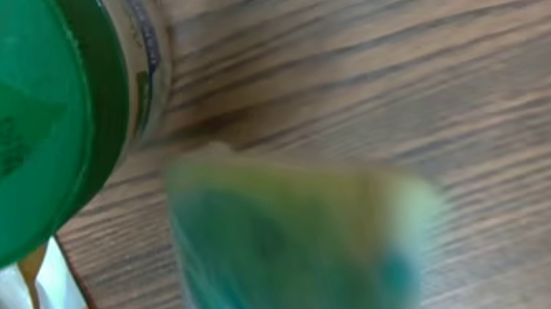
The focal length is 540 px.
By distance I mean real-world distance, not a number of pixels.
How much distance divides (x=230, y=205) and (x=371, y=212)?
0.159 ft

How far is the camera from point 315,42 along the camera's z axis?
0.170m

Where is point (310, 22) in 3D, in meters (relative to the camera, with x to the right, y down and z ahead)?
(0.011, -0.040, 0.169)

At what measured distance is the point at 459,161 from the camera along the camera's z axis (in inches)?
7.11

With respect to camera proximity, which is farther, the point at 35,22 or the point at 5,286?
the point at 5,286

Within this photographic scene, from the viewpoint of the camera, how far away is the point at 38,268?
0.179 meters

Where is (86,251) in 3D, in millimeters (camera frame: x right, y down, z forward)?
(-64, 34, 187)

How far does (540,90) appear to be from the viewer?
0.174 m

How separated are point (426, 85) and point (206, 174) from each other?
3.06 inches

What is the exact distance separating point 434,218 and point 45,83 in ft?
0.453

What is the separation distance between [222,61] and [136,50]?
0.054m

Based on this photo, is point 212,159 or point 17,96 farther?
point 212,159

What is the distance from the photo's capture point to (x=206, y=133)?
177 mm

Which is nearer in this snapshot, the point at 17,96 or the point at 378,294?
the point at 17,96

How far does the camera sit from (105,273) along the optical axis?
189mm

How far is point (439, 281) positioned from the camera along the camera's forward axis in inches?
7.58

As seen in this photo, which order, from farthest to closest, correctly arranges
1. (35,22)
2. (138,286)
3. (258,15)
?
1. (138,286)
2. (258,15)
3. (35,22)

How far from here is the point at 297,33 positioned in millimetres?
169

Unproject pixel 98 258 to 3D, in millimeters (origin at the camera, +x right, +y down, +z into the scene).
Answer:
(-61, 36, 188)

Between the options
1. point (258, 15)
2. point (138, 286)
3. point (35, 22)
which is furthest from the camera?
point (138, 286)

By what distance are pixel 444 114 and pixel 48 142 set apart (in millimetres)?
126

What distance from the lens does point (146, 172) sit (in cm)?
18.1

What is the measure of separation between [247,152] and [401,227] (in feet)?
0.197
